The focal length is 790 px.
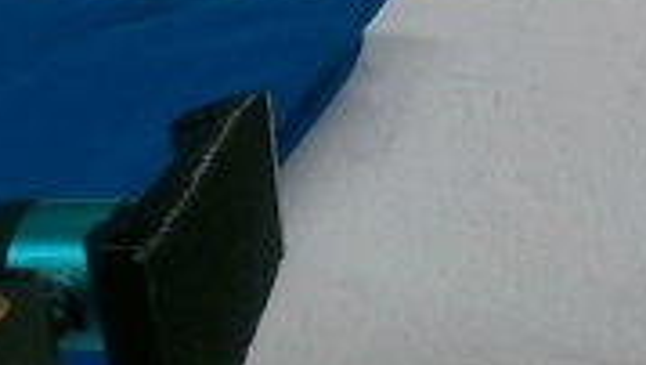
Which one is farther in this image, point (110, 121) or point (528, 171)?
point (110, 121)

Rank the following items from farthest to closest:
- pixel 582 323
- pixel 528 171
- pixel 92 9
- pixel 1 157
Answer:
pixel 92 9
pixel 1 157
pixel 528 171
pixel 582 323

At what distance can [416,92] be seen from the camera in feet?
0.689

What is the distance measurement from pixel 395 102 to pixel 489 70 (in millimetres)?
27

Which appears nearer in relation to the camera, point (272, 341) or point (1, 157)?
point (272, 341)

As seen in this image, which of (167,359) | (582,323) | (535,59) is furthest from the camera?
(535,59)

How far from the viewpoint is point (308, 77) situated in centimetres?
19.5

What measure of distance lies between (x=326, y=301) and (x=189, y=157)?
0.298 ft

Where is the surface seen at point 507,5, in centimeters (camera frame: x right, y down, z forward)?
(5.4, -5.2, 22.5)

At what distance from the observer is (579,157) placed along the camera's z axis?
7.11 inches

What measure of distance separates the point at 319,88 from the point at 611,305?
0.305ft

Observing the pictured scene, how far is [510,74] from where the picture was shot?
0.205 metres

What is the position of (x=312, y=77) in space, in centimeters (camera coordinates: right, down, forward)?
(-0.2, -2.6, 19.7)

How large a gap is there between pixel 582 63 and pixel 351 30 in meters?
0.062

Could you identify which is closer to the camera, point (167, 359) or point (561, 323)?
point (167, 359)

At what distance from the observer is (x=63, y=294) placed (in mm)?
81

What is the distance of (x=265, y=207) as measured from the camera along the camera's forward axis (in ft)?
0.346

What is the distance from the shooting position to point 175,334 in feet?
0.259

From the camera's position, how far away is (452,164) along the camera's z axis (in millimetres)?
190

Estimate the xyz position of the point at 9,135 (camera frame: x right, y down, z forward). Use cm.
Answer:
(-8.5, -1.3, 23.3)

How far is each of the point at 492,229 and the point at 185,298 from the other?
0.350ft

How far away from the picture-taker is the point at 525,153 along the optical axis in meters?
0.186
